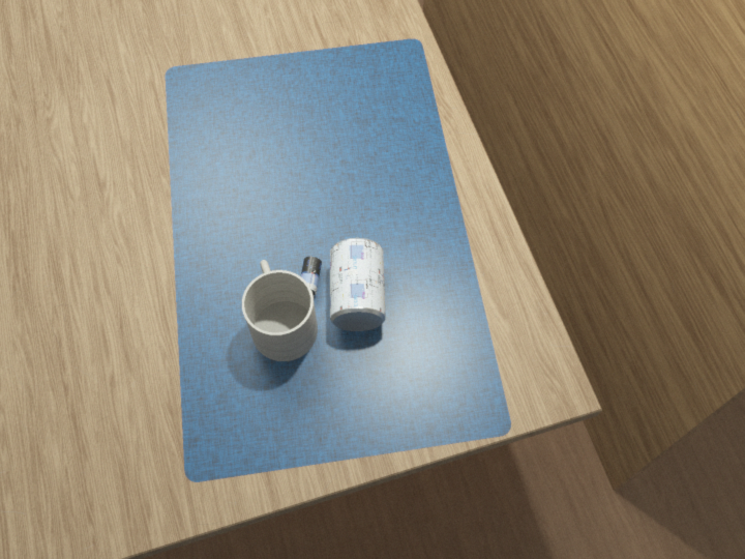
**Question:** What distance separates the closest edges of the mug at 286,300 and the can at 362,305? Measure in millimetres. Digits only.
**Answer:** 19

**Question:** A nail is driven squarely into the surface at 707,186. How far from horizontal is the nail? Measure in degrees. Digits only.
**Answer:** 0

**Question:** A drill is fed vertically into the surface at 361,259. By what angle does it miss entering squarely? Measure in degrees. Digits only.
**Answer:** 11

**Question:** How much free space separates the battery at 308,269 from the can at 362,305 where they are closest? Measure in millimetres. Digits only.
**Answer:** 17

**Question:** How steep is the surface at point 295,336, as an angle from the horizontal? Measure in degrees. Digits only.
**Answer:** 90

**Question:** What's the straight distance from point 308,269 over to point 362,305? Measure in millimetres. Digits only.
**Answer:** 118

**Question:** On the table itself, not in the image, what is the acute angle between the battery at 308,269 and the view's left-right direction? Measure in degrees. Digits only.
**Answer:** 82

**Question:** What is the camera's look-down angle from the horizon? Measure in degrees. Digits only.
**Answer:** 64

